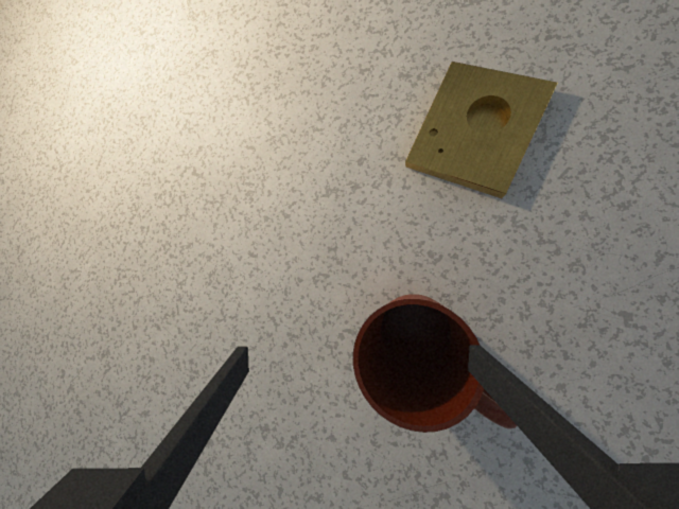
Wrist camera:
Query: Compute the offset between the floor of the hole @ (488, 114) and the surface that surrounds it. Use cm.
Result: 1.2 centimetres.
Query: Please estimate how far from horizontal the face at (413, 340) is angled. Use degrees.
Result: 0°.
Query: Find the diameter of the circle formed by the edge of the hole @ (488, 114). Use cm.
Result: 3.6 centimetres.
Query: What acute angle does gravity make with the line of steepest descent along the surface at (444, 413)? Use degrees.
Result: 0°.
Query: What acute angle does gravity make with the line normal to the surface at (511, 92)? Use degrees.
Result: 0°.
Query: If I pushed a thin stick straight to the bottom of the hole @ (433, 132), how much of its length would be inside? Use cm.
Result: 0.4 centimetres.
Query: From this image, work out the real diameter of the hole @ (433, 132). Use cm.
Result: 0.8 centimetres.
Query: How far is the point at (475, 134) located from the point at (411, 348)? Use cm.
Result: 20.0 centimetres.
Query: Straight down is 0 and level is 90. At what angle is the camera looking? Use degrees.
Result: 17°.
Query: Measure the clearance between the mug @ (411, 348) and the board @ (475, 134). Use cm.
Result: 10.7 centimetres.
